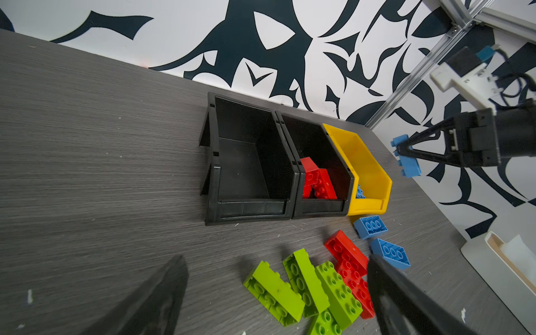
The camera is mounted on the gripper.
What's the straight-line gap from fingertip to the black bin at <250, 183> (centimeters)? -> The straight-line distance between the gripper tips and the black bin at <250, 183> is 23.1 centimeters.
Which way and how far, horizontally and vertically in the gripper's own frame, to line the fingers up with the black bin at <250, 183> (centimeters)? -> The in-plane displacement from the gripper axis to the black bin at <250, 183> amounts to 3.7 centimeters left and 8.8 centimeters down.
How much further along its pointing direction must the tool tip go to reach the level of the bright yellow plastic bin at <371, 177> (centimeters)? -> The gripper's remaining advance to be level with the bright yellow plastic bin at <371, 177> is 29.4 centimeters.
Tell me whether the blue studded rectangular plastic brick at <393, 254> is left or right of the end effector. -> To center on the blue studded rectangular plastic brick at <393, 254>, the arm must translate right.
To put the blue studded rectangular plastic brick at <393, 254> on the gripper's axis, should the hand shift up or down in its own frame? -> To aim directly at the blue studded rectangular plastic brick at <393, 254>, the end effector must shift, in its own frame, down.
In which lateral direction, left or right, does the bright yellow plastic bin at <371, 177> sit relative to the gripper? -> The lateral correction needed for the bright yellow plastic bin at <371, 177> is to the right.
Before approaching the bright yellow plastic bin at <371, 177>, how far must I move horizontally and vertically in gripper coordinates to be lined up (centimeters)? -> The alignment correction needed for the bright yellow plastic bin at <371, 177> in the gripper frame is 22.1 centimeters right and 13.0 centimeters down.
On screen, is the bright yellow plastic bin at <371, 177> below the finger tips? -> No.
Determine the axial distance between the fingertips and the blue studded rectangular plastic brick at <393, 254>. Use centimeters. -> The approach depth from the fingertips to the blue studded rectangular plastic brick at <393, 254> is about 16.2 centimeters.
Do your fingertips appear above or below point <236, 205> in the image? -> In the image, the fingertips are below point <236, 205>.
